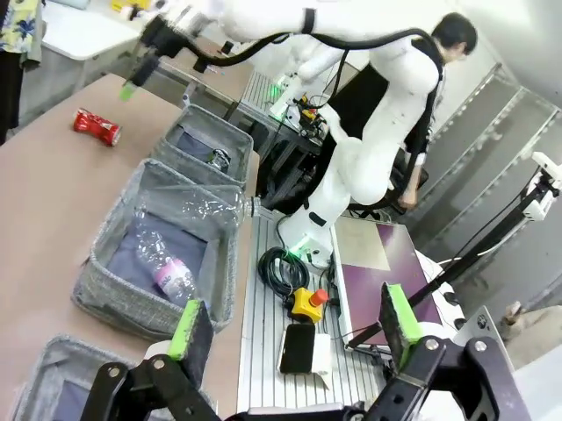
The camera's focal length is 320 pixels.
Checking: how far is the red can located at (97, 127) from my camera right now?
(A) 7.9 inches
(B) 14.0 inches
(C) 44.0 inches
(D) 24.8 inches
D
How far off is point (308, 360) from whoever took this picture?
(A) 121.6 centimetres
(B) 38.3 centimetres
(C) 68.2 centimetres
C
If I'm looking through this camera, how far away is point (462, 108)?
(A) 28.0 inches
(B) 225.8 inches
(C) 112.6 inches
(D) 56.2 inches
C
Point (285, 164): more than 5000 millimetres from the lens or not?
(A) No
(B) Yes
A
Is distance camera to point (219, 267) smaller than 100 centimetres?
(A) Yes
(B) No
A
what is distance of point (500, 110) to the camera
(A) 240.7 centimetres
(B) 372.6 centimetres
A
